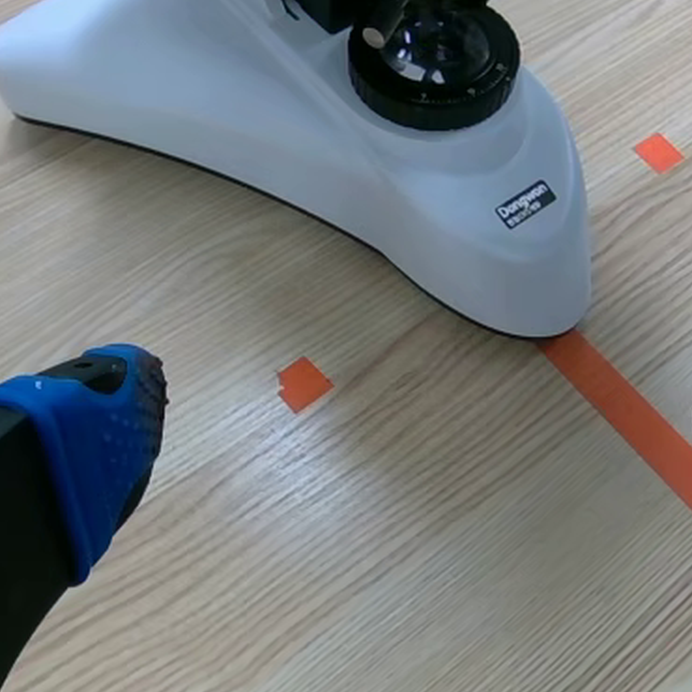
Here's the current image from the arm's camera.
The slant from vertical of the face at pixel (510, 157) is 60°.
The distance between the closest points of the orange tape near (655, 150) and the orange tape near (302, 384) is 0.194 m.
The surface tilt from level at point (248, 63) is 26°.
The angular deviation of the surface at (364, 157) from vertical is 34°.
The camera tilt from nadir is 29°.
